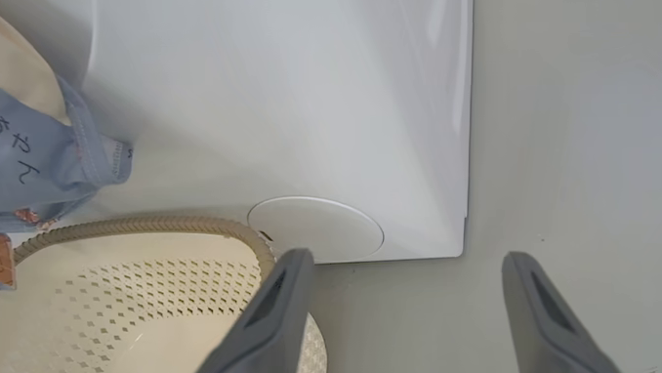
I want to know how far point (570,357) is from the camera. Use a full sentence.
Answer: From the viewpoint of this photo, point (570,357) is 6.9 centimeters away.
what is distance of the round cap at (314,227) to the camera
Use a full sentence.
Answer: The depth of the round cap at (314,227) is 38.6 centimeters.
distance camera point (262,46)
Use a full sentence.
Answer: From where the picture was taken, point (262,46) is about 23.6 centimeters away.
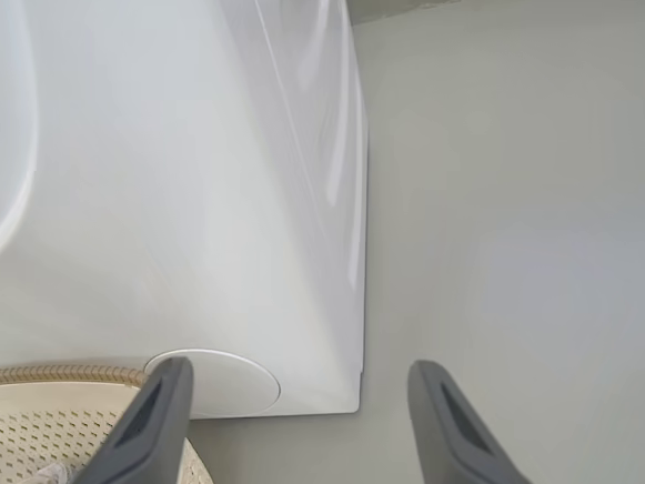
I want to know how far point (111,256) is from the camera. Use a full sentence.
Answer: From the viewpoint of this photo, point (111,256) is 31.7 centimeters away.
what is distance of point (33,476) to the camera
Use a full sentence.
Answer: The depth of point (33,476) is 46.2 centimeters.
distance camera point (618,295)
Use a full sentence.
Answer: From where the picture was taken, point (618,295) is about 48.7 centimeters away.
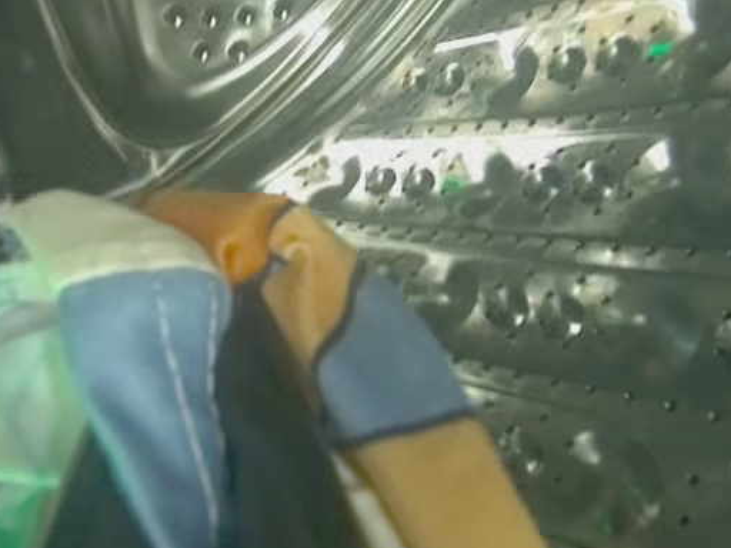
I want to know how far point (172,154) is from the camera. Use a full sentence.
Answer: From the viewpoint of this photo, point (172,154) is 30.8 centimeters away.
what is distance of point (236,156) to the camera
Use a full sentence.
Answer: The depth of point (236,156) is 31.4 centimeters.
distance camera point (202,133)
Use a full sentence.
Answer: From where the picture was taken, point (202,133) is about 30.8 centimeters away.
